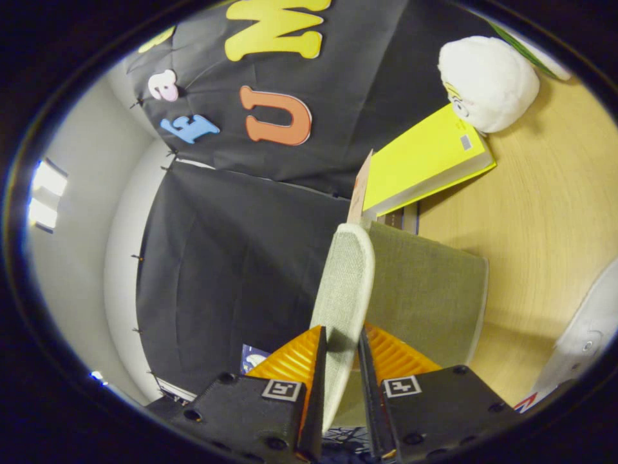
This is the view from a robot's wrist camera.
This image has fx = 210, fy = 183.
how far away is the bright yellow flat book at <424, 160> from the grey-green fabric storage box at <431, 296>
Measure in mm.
Just about 258 mm.

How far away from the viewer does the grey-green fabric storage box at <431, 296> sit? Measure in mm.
Roughly 150 mm from the viewpoint.

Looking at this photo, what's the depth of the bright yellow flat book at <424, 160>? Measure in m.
Somewhere near 0.286 m.

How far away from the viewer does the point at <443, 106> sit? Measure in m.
I'd say 0.345 m.

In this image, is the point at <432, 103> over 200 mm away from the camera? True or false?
true

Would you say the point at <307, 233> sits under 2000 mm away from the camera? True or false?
true

